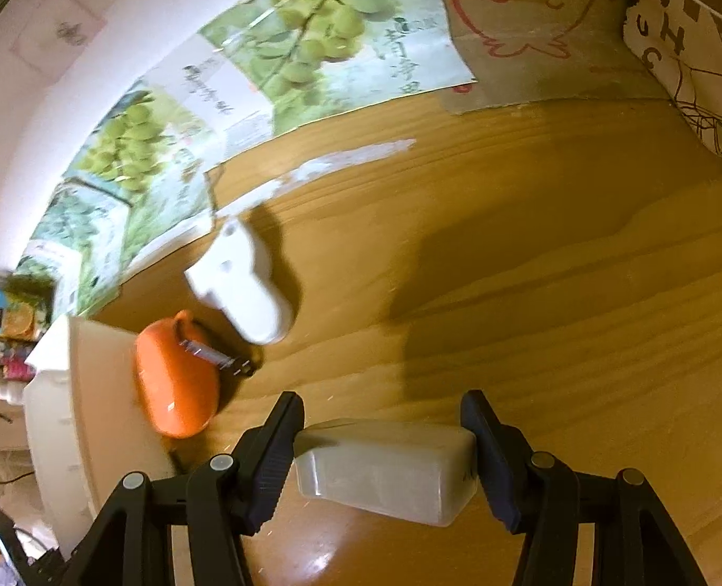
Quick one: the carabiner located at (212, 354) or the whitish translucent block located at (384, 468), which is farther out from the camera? The carabiner
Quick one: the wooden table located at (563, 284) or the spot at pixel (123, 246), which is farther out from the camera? The spot at pixel (123, 246)
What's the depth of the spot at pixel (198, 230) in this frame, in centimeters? 24.3 cm
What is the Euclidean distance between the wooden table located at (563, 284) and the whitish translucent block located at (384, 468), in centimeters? 12.8 cm
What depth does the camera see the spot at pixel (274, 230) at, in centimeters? 21.4 cm
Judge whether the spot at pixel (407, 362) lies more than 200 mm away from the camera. No
